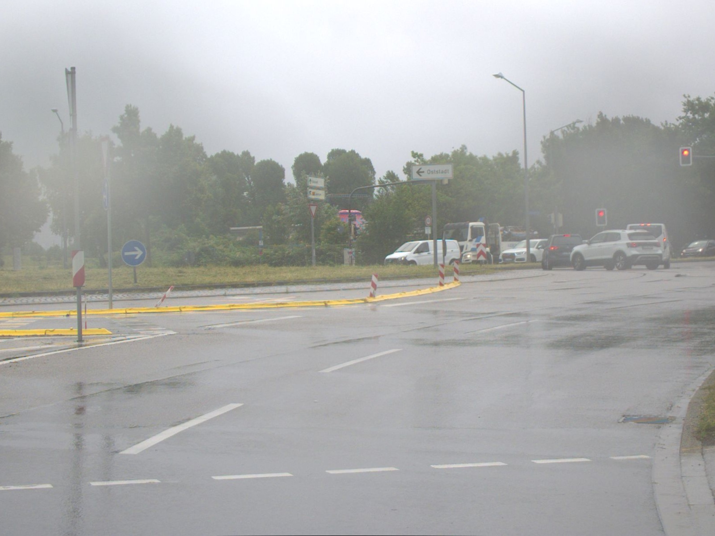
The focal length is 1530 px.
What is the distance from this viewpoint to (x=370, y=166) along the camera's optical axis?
45761 millimetres

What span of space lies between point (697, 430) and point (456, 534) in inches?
169

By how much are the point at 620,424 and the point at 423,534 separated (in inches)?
193

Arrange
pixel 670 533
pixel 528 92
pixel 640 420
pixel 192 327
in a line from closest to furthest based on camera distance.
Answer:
pixel 670 533 < pixel 640 420 < pixel 192 327 < pixel 528 92

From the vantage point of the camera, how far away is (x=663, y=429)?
1199cm

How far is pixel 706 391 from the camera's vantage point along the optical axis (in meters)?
14.5

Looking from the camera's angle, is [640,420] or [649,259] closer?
[640,420]

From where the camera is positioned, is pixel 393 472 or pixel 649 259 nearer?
pixel 393 472

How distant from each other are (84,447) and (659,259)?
134 ft

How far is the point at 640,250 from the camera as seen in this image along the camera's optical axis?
2296 inches

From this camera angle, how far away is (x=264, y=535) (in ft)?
25.0

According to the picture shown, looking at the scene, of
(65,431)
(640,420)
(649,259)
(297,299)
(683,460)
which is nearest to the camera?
(683,460)

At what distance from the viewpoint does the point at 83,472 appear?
67.8 ft

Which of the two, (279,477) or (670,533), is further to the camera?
(279,477)

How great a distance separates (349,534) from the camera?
25.4 feet

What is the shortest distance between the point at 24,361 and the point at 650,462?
31.1 feet

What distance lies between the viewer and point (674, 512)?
8.57 metres

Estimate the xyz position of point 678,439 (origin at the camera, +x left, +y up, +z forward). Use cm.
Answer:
(-238, -127, 1140)

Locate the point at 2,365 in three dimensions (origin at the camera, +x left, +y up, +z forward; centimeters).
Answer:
(400, -109, 1720)

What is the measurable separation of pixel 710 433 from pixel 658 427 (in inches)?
45.5

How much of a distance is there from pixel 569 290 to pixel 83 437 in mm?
15267

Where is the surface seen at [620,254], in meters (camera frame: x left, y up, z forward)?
(-10.19, 0.51, 59.54)

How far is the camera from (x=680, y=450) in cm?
1083
